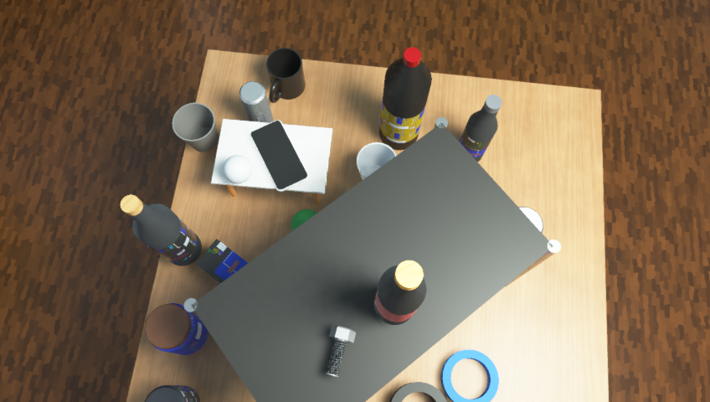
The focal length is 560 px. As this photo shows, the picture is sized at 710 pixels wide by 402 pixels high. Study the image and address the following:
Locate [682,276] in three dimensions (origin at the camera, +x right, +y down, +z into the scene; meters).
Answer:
(1.187, 0.274, 2.037)

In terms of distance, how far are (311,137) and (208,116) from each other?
0.803 ft

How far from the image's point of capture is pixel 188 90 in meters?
2.272

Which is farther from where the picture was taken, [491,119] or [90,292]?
[90,292]

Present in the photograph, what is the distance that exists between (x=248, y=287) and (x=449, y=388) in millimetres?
472

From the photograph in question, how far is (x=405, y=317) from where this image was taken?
747 millimetres

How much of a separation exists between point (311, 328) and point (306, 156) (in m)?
0.425

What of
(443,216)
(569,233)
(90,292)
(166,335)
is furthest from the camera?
(90,292)

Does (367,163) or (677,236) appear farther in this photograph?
(677,236)

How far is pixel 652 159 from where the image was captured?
218.3 centimetres

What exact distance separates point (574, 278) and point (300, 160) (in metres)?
0.615

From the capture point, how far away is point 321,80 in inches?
51.67

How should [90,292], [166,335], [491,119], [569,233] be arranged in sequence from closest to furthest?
[166,335], [491,119], [569,233], [90,292]

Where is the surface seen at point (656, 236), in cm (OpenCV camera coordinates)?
(111.8, 13.2, 208.5)

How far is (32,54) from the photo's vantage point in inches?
91.46

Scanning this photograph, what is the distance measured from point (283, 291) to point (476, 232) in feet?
1.009

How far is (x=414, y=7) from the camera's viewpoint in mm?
2402

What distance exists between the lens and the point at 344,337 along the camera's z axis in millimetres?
784

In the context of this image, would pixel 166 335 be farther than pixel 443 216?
Yes

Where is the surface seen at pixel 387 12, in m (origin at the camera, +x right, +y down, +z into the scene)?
(0.137, -0.799, 2.393)

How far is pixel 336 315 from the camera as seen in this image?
2.706 feet

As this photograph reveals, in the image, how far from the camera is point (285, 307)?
0.828 m

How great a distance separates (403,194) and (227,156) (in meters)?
0.429
